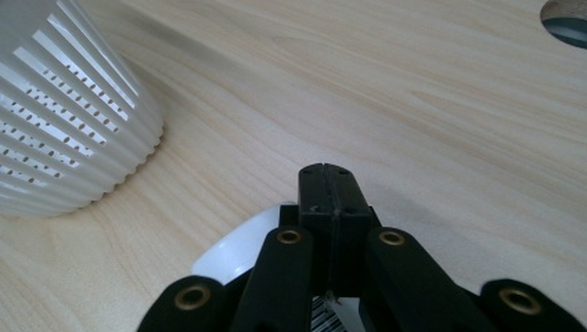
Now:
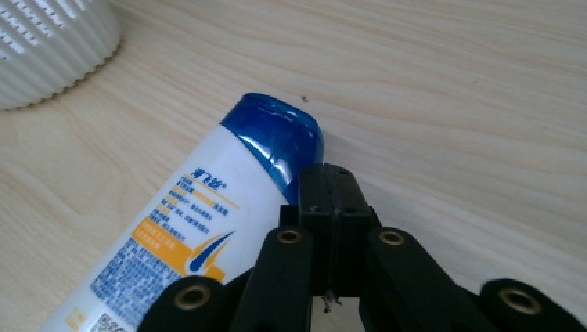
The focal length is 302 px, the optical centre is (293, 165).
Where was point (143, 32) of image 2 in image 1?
[187, 119]
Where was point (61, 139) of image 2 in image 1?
[101, 261]
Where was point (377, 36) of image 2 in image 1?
[469, 155]
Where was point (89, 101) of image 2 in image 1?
[130, 212]
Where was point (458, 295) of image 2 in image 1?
on the gripper
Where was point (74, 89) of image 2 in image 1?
[113, 192]
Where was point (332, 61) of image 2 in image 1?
[414, 188]
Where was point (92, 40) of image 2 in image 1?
[134, 146]
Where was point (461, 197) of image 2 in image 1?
out of view
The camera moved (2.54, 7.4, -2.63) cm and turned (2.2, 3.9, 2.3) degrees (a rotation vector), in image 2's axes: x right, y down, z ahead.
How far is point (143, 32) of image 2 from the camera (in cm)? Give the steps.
Match in image 1: (187, 119)
Lens distortion: small
Corrected for the turn = (187, 119) rotated by (-2.2, -3.9, -2.3) degrees = (162, 135)
Disparity in y = 135 - 32 = 103 px
Pixels from centre = 135 - 165 = -30 px
Depth = (focal length × move down - pixels from centre × move ahead) / disparity = (302 × 7.4 - (-30) × (-2.63)) / 103 = (2234.8 - 78.9) / 103 = 2155.9 / 103 = 20.9 cm
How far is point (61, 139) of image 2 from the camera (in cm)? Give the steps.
Match in image 1: (101, 261)
Lens distortion: small
Corrected for the turn = (101, 261) rotated by (-2.2, -3.9, -2.3) degrees = (72, 287)
Disparity in y = 287 - 139 = 148 px
Pixels from centre = 287 - 165 = 122 px
Depth = (focal length × move down - pixels from centre × move ahead) / disparity = (302 × 7.4 - 122 × (-2.63)) / 148 = (2234.8 - (-320.86)) / 148 = 2555.66 / 148 = 17.3 cm
